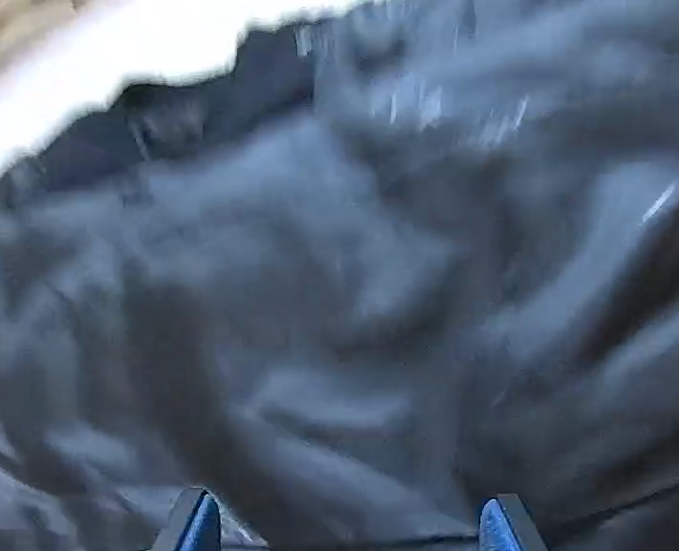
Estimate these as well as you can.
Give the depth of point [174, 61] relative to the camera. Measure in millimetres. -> 411 millimetres
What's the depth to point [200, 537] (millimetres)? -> 96 millimetres
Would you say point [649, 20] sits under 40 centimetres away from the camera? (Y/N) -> Y
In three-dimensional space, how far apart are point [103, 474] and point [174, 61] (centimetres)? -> 33.5 centimetres
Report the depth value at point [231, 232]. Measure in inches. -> 6.8 inches
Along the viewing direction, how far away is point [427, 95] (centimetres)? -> 16.5 centimetres
